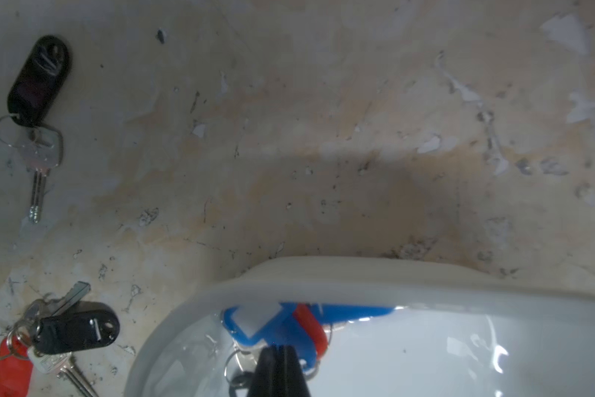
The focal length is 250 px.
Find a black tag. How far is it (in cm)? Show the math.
Position in the image: (46, 67)
Opposite edges: (16, 123), (61, 40)
Apparent size = √((61 - 16)² + (123 - 40)²) = 94 px
Actual size ≈ 5.0 cm
Depth = focal length × actual size / apparent size = 250 × 5.0 / 94 = 13.3 cm
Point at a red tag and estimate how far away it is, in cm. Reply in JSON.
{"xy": [12, 376], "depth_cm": 16.3}
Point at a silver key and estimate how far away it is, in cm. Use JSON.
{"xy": [39, 146], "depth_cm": 14.1}
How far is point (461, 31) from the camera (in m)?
0.108
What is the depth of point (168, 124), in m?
0.130
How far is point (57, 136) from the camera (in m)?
0.138
